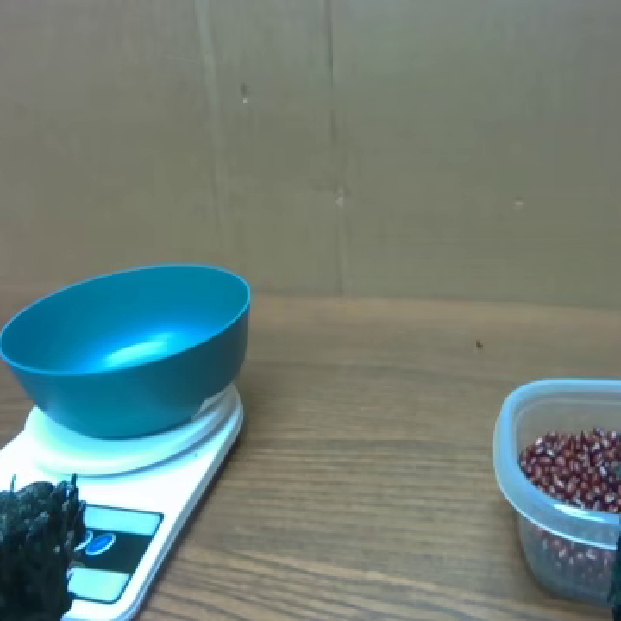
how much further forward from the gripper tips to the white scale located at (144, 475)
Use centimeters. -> ~20.2 centimeters.
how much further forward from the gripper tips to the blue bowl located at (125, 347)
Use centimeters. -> ~32.4 centimeters.
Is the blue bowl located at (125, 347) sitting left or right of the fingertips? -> Left.
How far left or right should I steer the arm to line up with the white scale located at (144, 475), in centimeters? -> 13.4 centimeters to the left.
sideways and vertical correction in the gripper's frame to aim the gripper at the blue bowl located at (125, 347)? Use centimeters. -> 18.9 centimeters to the left, 14.5 centimeters down.
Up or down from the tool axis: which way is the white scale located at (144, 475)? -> Down.
